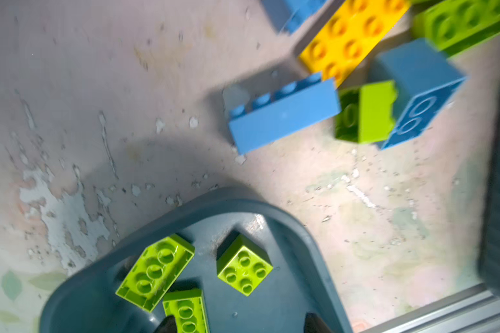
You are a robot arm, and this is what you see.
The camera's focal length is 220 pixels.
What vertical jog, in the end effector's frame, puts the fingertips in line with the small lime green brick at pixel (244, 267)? down by 2.9 cm
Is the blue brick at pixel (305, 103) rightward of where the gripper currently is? yep
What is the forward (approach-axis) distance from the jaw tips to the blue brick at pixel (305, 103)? 7.4 cm
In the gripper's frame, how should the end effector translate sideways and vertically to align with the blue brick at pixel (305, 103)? right by 3.9 cm / up by 7.6 cm
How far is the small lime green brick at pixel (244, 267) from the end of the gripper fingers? 6.9 cm
